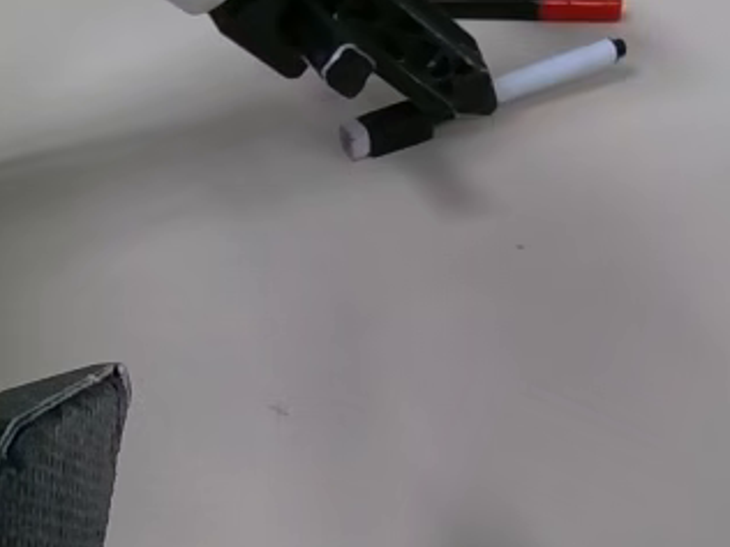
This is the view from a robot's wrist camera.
Find the depth of the spot at x=562, y=229. I need it in cm.
Close to 27.3 cm.
What distance separates the spot at x=539, y=308 from the camera (cm)?
Approximately 24.6 cm.
camera to the spot at x=430, y=248 distance pls
I need it in cm.
Approximately 26.9 cm.
I need to know if the spot at x=560, y=68 is closer than 80 cm to the camera. Answer yes or no.
Yes
Which is more close to camera, the spot at x=68, y=522 or the spot at x=407, y=183?
The spot at x=68, y=522 is in front.
